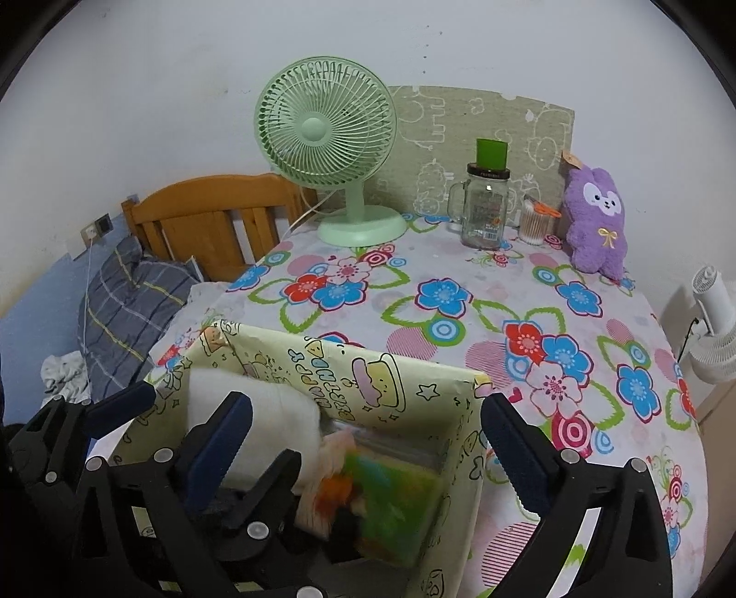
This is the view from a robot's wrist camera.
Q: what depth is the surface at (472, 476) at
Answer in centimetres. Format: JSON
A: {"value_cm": 10.4}
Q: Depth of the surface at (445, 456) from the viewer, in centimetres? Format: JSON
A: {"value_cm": 16.7}
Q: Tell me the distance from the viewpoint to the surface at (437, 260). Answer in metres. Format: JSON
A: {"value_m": 0.428}
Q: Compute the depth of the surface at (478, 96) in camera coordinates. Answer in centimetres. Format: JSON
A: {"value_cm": 38.4}
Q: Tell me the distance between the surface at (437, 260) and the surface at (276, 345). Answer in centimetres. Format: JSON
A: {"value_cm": 31.9}
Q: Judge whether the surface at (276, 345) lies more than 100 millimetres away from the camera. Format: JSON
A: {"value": true}
